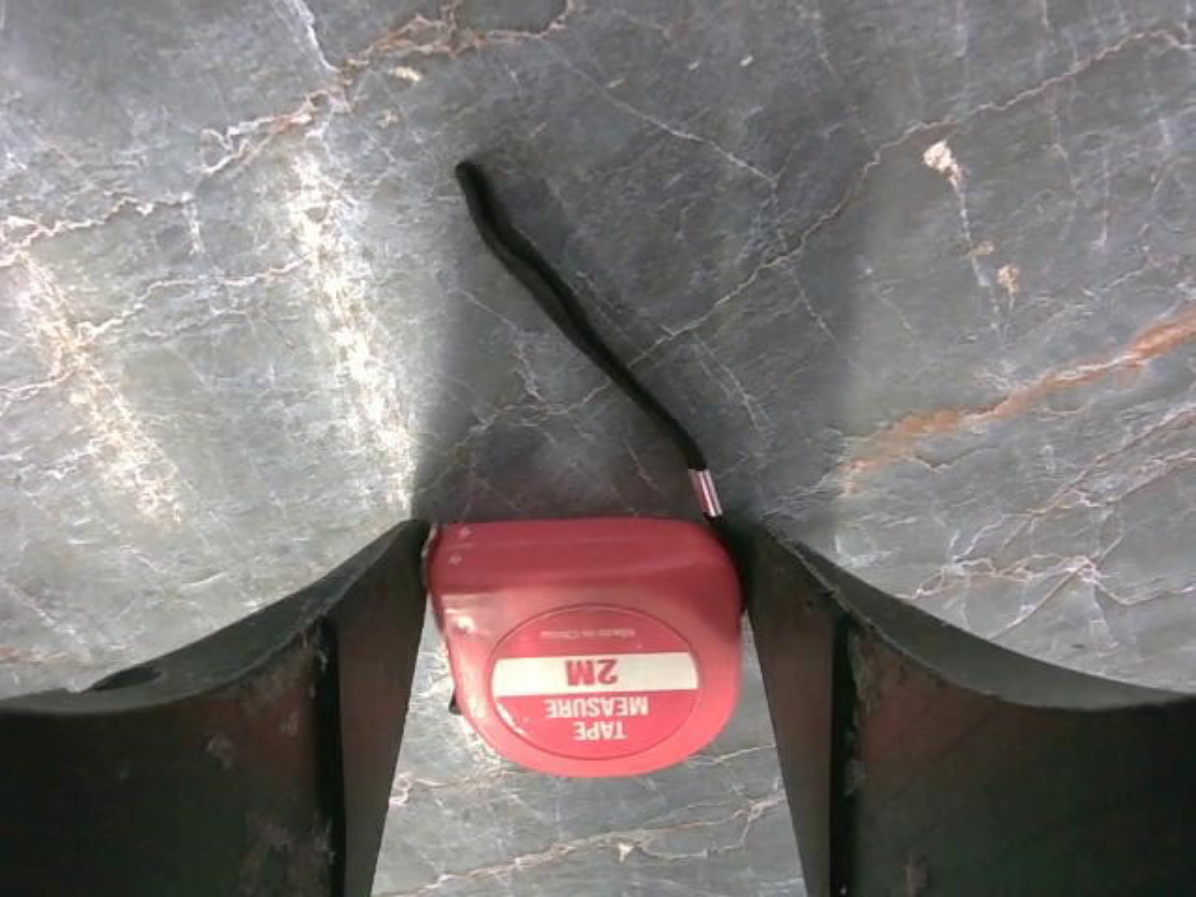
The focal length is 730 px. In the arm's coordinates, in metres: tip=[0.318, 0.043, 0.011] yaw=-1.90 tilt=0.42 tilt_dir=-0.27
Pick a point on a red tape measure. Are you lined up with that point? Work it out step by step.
Red tape measure: pixel (583, 645)
Spot straight below the gripper: (584, 537)
Gap right in the picture ≈ 0.000 m
Gap up in the picture ≈ -0.014 m
Picture right, in the arm's axes = (cos(yaw), sin(yaw)) = (cos(-1.90), sin(-1.90)) = (-0.323, -0.946)
Picture up, in the arm's axes = (-sin(yaw), cos(yaw)) = (0.946, -0.323)
Move = gap right · picture right + gap up · picture up = 0.000 · (-0.323, -0.946) + (-0.014) · (0.946, -0.323) = (-0.013, 0.005) m
Target = tip + move = (0.318, 0.043) + (-0.013, 0.005) = (0.305, 0.048) m
Distance to move = √((-0.013)² + 0.005²) = 0.014 m
Lined up (within 0.02 m)? 0.014 < 0.02, so yes
